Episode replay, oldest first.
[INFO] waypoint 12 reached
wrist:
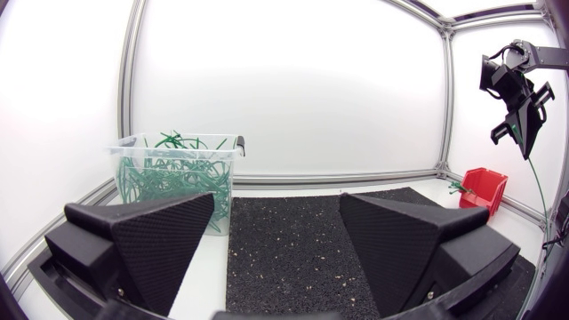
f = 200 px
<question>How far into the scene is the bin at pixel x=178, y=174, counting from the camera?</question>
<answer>Around 30.9cm.</answer>
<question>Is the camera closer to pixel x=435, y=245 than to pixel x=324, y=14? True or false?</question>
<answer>True.</answer>
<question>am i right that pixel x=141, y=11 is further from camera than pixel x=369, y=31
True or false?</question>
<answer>False.</answer>
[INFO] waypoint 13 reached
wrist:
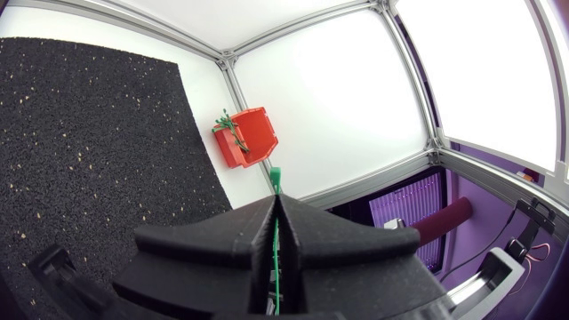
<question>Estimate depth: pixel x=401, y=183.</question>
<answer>That's 233.6cm.</answer>
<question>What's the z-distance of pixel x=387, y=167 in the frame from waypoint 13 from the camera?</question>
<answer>77.2cm or so.</answer>
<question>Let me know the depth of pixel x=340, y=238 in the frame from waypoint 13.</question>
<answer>Maybe 4.1cm.</answer>
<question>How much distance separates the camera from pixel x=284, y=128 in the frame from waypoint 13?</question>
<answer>The camera is 84.2cm from pixel x=284, y=128 in the frame from waypoint 13.</answer>
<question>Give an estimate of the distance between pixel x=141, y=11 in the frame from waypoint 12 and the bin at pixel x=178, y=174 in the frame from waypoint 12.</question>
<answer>That's roughly 56.8cm.</answer>
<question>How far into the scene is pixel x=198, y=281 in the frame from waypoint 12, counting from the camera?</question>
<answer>22.9cm or so.</answer>
